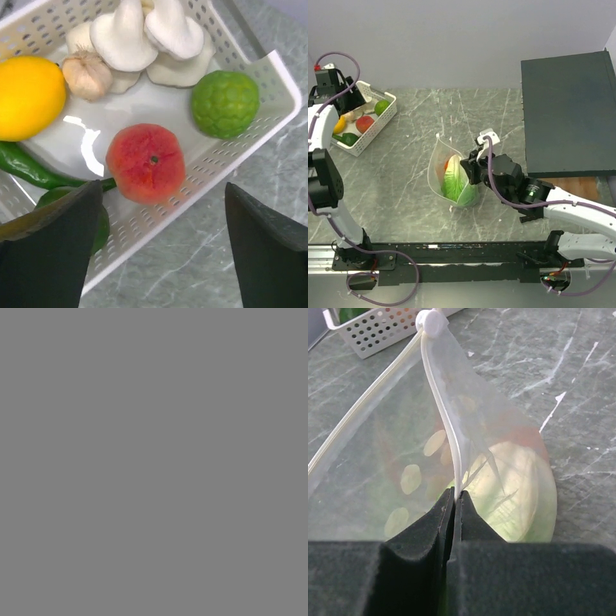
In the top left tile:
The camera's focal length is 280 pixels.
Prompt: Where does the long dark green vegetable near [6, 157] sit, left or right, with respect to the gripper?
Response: left

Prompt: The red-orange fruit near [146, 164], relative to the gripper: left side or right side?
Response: left

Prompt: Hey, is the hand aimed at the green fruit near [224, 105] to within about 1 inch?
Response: no

